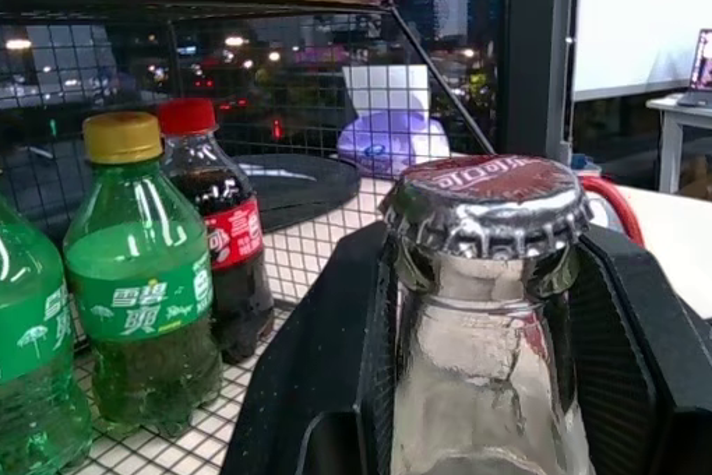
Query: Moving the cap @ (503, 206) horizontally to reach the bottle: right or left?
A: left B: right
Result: A: left
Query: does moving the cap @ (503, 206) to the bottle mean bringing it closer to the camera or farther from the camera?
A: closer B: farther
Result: B: farther
